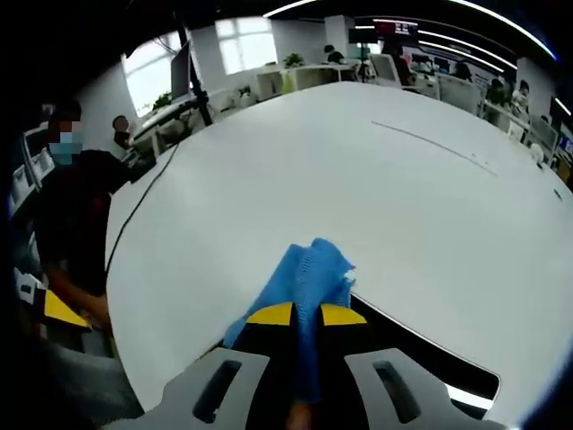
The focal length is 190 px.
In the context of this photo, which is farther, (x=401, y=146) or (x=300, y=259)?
(x=401, y=146)

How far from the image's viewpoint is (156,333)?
0.414 feet

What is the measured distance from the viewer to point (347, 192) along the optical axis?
8.16 inches

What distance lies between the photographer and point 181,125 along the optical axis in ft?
8.295

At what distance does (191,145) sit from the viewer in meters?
0.449

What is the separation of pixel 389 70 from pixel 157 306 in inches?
84.23

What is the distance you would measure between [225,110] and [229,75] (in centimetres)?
92.8

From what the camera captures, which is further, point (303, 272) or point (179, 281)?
point (179, 281)

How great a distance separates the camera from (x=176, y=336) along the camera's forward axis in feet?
0.406

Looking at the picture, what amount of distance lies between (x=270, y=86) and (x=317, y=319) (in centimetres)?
480.4

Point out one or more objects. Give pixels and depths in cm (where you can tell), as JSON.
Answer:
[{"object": "cloth", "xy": [304, 278], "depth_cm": 11.1}, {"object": "mirror", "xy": [421, 350]}]

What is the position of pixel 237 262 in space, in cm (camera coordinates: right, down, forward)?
(-4.7, 4.4, 17.1)

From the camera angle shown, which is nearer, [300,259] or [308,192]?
[300,259]

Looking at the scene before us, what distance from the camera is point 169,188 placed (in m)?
0.304

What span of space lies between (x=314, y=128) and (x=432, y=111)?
44.8 centimetres

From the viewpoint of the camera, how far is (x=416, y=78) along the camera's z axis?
1467mm

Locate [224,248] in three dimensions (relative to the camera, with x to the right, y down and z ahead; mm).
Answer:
(-63, 34, 184)

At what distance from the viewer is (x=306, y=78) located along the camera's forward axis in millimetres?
3033
